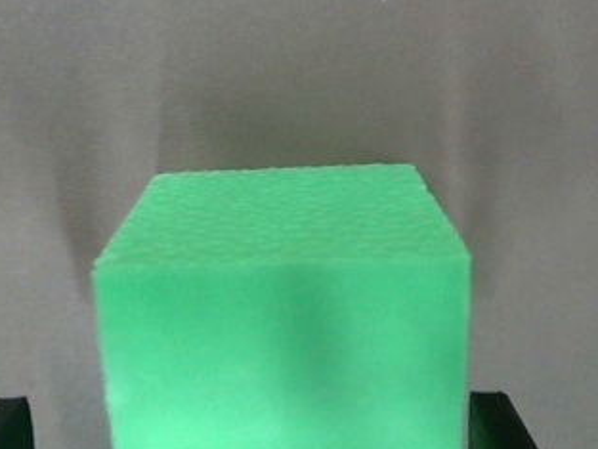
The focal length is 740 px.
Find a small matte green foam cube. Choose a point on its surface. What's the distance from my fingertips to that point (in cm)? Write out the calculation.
Where the fingertips would meet: pixel (252, 407), depth ≈ 16.4 cm
Small matte green foam cube: pixel (285, 306), depth ≈ 11.2 cm
Forward = object depth − fingertip depth = 11.2 − 16.4 = -5.2 cm
Right of the fingertips ≈ 0.8 cm
Down from the fingertips ≈ -3.4 cm
Distance = √(forward² + right² + down²) = √((-5.2)² + 0.8² + (-3.4)²) = 6.3 cm
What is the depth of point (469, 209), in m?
0.176
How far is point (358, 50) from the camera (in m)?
0.168
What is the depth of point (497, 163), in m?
0.174
